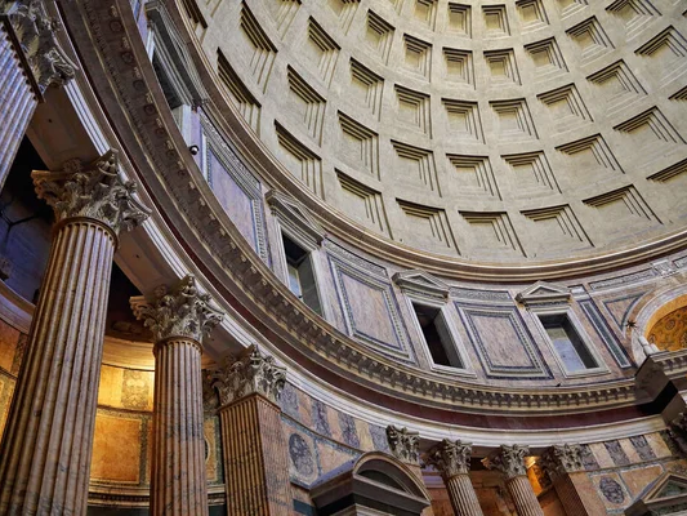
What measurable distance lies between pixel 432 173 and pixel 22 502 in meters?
19.9

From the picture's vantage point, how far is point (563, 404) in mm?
15898

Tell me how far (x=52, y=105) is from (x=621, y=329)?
1777 centimetres

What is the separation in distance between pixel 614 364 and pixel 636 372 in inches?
30.2

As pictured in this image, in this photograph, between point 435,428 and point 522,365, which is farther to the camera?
point 522,365

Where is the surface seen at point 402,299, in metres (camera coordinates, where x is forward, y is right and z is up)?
(17.11, 1.80, -1.27)

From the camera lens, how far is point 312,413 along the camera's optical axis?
35.7ft

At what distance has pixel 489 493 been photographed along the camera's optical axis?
16.3m

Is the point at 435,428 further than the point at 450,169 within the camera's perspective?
No

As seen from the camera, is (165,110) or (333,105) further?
(333,105)

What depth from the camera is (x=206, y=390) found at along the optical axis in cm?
965

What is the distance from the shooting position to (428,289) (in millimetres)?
18066

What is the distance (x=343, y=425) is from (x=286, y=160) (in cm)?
853

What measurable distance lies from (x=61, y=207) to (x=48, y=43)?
72.3 inches

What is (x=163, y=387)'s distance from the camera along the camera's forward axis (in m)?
7.45

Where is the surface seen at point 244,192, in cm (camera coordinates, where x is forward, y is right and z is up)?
(1323, -233, 153)

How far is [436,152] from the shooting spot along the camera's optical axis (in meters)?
22.8

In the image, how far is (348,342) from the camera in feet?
40.8

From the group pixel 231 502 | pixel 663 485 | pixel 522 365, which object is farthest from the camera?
pixel 522 365

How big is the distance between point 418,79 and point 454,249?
25.7 ft

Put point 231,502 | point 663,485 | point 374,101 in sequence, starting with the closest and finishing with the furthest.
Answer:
point 231,502 → point 663,485 → point 374,101

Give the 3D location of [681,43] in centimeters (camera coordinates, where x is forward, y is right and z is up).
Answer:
(2288, 1372, 872)

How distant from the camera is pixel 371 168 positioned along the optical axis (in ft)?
67.8
